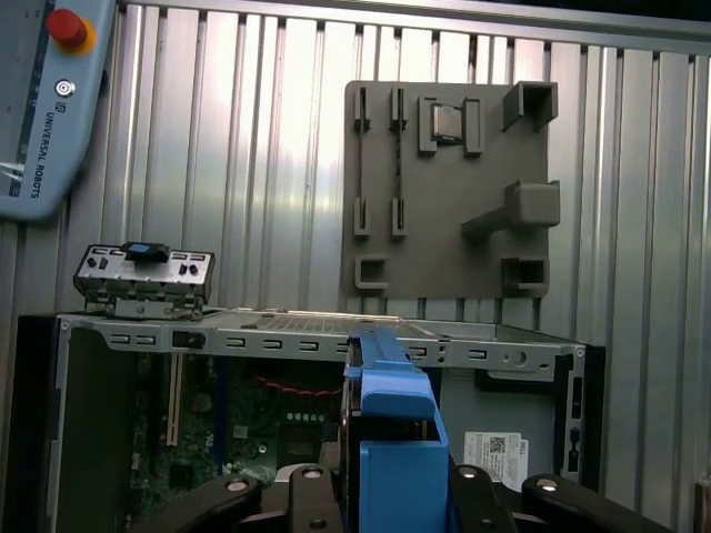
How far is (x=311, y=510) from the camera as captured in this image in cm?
9.0

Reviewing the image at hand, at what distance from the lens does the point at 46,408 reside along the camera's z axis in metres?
0.257

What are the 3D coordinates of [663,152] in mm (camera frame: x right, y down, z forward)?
(330, -128, 465)

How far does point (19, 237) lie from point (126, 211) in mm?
106

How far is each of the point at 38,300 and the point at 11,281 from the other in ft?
0.104

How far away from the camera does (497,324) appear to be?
442 mm

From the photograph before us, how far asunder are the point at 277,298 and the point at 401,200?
15.5 centimetres

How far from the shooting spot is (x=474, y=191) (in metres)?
0.442

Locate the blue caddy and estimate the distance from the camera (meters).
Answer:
(393, 445), 0.106 meters

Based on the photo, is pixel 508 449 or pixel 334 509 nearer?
pixel 334 509

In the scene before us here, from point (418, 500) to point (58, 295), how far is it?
44.5cm

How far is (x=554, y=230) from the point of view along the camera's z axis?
45.6 centimetres

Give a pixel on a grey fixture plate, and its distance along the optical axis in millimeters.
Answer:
(450, 188), 440 millimeters

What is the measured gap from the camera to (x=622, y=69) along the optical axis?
18.37 inches

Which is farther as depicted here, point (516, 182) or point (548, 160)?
point (548, 160)

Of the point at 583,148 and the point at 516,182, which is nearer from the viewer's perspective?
the point at 516,182

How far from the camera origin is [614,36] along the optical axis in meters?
0.464

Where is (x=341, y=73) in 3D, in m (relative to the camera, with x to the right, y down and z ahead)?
(-0.014, -0.203, 0.448)

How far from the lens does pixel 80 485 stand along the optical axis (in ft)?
1.016

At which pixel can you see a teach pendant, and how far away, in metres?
[46,99], 0.396 metres
